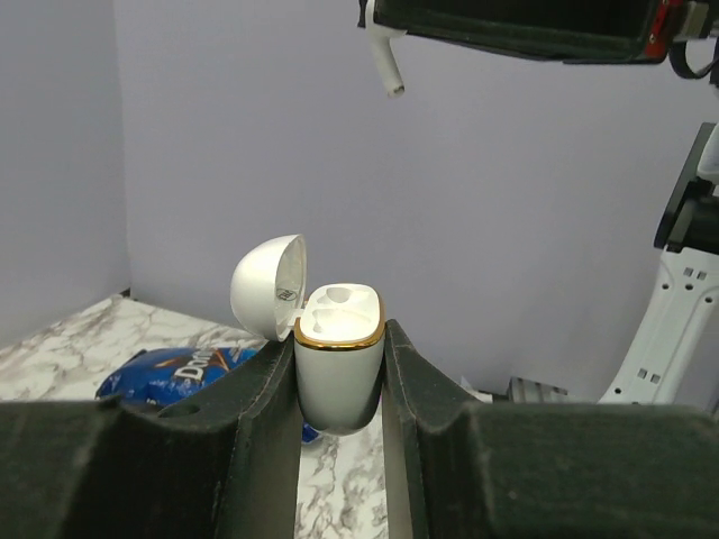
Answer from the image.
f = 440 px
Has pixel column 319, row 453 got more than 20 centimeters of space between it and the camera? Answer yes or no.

yes

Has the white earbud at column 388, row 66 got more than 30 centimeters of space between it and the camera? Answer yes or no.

no

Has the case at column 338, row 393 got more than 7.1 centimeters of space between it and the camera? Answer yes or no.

yes

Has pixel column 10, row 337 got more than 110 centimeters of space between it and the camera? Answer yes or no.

no

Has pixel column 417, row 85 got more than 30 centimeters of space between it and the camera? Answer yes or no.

yes

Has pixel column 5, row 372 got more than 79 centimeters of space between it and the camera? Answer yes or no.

no

